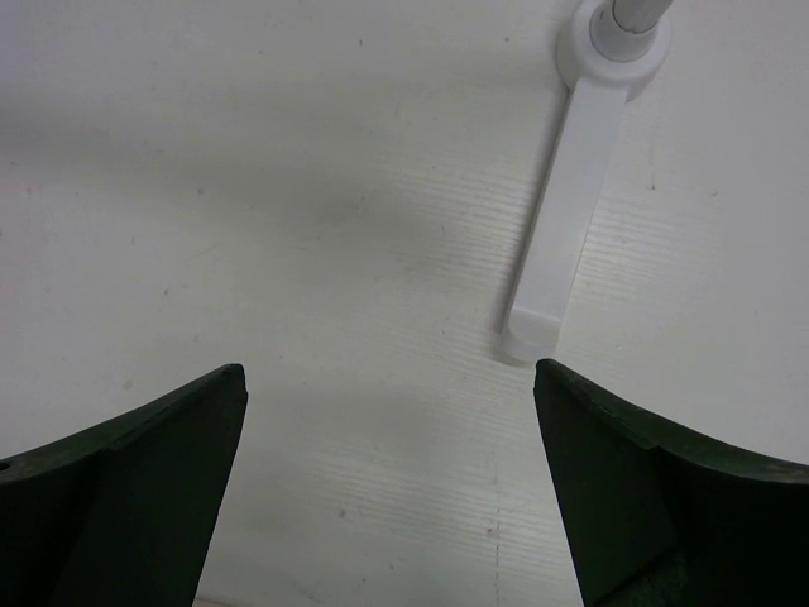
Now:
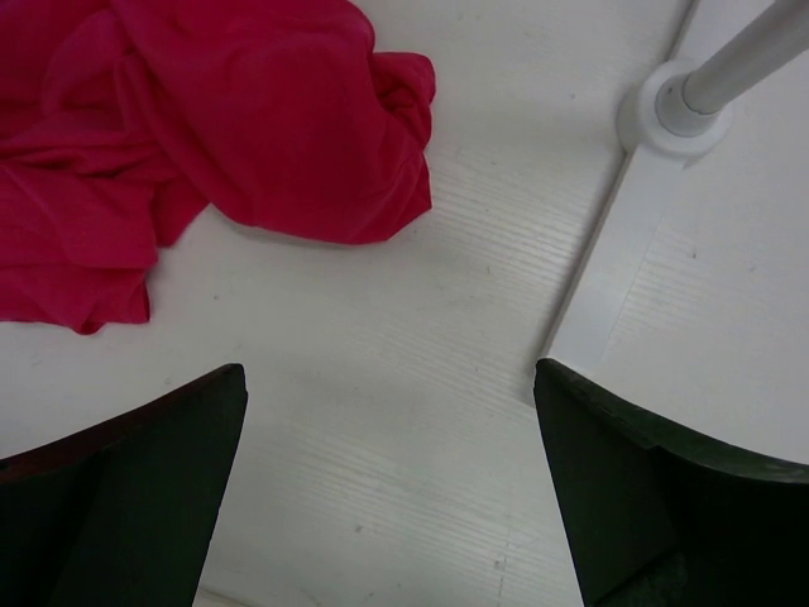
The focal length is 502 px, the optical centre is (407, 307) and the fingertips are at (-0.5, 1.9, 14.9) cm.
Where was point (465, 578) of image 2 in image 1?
[459, 551]
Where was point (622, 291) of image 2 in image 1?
[581, 232]
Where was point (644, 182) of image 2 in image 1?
[588, 118]
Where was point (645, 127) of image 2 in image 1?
[583, 58]
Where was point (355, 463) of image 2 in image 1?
[331, 445]
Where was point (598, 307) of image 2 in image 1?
[559, 253]
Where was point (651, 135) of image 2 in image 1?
[590, 66]
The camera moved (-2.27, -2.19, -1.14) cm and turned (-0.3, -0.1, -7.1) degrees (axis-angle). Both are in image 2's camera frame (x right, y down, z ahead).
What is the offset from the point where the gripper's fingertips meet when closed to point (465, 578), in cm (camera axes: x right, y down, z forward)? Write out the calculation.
Match in image 1: (459, 551)
Lens distortion: small
Corrected for the turn = (459, 551) rotated by (0.3, 0.1, 7.1) degrees = (429, 552)
Parallax in x = 429 - 465 = -36 px
Pixels from centre = 429 - 407 = 22 px
Depth = (focal length · move right - pixels from centre · move ahead) / parallax = (502 · (-2.27) - 22 · (-1.14)) / (-36) = (-1139.54 - (-25.08)) / (-36) = -1114.46 / (-36) = 31.0 cm
Right of the camera ≈ 3.6 cm
Down from the camera ≈ 16.9 cm
Offset = (right, down, depth) - fingertips = (3.6, 16.9, 31.0) - (-0.5, 1.9, 14.9) = (4.1, 15.0, 16.1) cm
Between the fingers? no
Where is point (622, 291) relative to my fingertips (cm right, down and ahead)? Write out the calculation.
Match in image 1: (581, 232)
Lens distortion: small
Corrected for the turn = (581, 232) rotated by (0.3, 0.1, 7.1) degrees = (590, 251)
Parallax in y = 251 - 291 = -40 px
Pixels from centre = 251 - 307 = -56 px
Depth = (focal length · move down - pixels from centre · move ahead) / parallax = (502 · (-2.19) - (-56) · (-1.14)) / (-40) = (-1099.38 - 63.84) / (-40) = -1163.22 / (-40) = 29.1 cm
Right of the camera ≈ 12.6 cm
Down from the camera ≈ -0.9 cm
Offset = (right, down, depth) - fingertips = (12.6, -0.9, 29.1) - (-0.5, 1.9, 14.9) = (13.1, -2.8, 14.2) cm
Between the fingers? no
